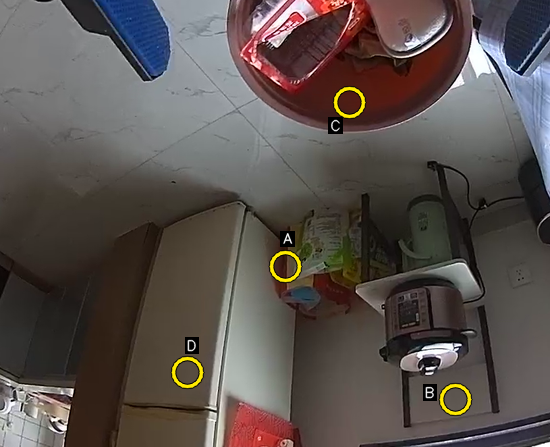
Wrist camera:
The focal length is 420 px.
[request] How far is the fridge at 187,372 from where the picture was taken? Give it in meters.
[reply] ~1.32 meters
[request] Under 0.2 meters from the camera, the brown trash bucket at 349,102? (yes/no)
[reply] No
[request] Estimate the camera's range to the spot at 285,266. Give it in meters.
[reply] ~1.81 meters
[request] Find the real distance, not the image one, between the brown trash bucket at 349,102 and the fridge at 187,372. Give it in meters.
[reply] ~1.13 meters
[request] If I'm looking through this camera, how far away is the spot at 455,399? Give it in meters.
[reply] ~1.32 meters
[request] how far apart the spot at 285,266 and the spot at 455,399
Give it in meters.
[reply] ~0.90 meters
